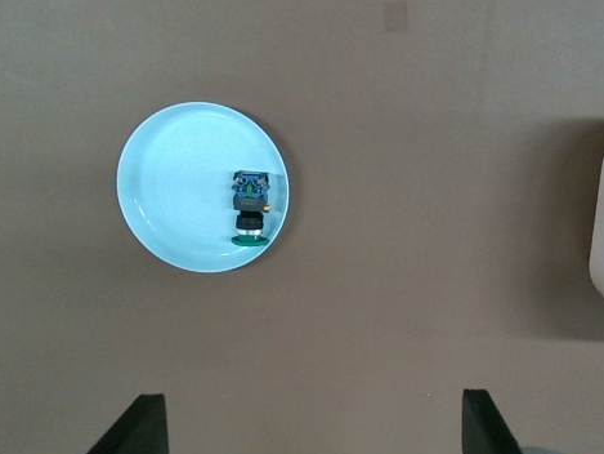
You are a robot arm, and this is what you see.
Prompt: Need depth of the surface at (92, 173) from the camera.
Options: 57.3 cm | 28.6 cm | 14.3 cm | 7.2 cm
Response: 57.3 cm

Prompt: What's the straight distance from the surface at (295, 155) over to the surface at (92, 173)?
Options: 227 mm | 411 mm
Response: 227 mm

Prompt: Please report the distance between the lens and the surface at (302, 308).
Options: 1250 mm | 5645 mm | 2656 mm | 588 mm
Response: 588 mm

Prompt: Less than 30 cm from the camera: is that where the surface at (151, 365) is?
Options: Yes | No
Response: No

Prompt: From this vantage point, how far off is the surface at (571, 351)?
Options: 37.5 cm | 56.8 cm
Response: 56.8 cm

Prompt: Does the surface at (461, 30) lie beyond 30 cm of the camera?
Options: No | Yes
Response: Yes

